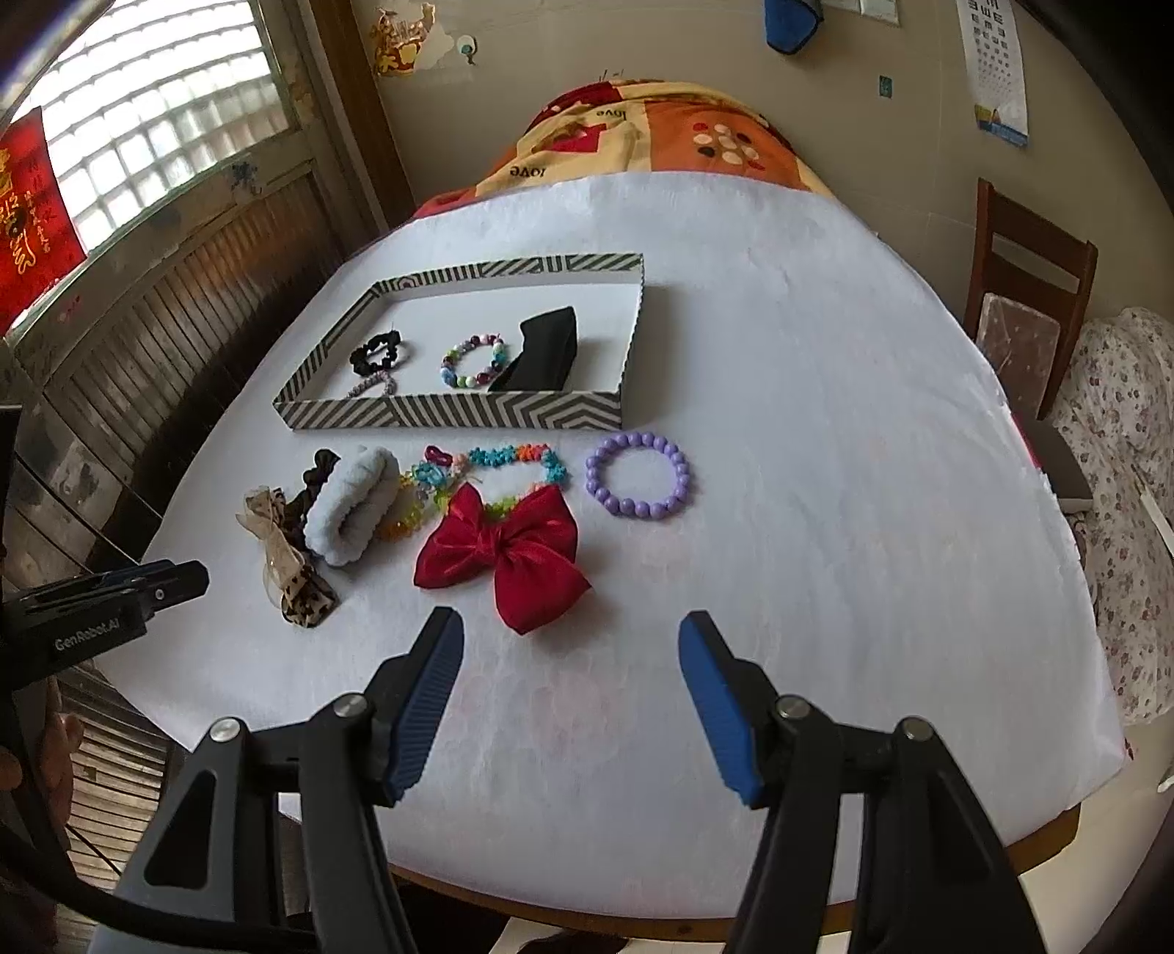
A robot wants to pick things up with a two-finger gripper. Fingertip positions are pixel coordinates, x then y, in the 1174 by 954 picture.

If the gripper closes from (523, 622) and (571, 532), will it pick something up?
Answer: No

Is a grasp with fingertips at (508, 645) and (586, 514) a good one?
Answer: Yes

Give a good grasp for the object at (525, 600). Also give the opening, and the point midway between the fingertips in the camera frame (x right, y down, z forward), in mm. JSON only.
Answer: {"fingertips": [[487, 619], [593, 533]], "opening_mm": 77, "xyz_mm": [-14, 41, 246]}

